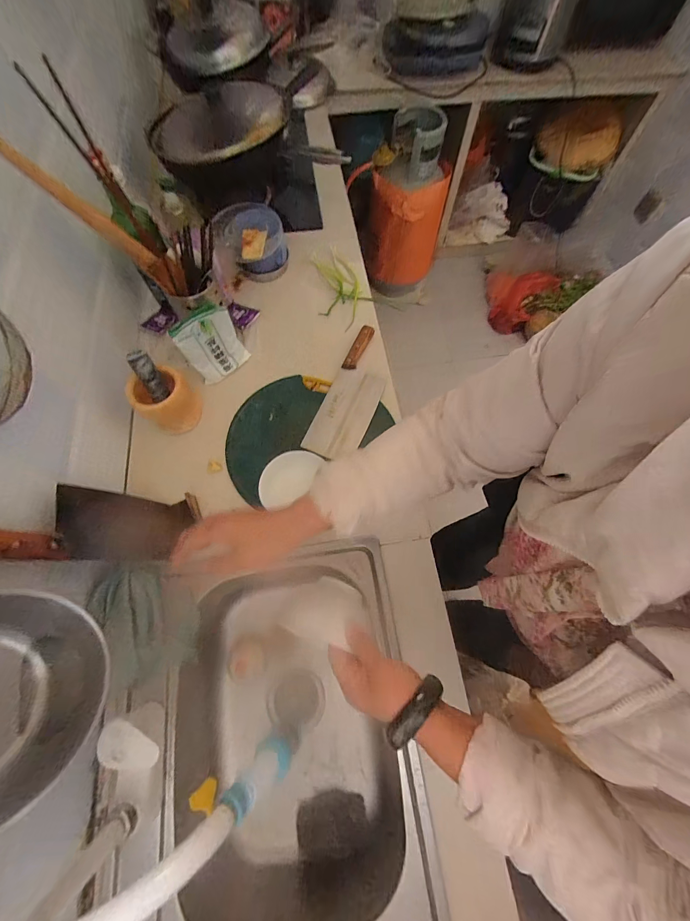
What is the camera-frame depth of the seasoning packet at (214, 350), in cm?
67.4
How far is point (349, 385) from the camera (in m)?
0.681
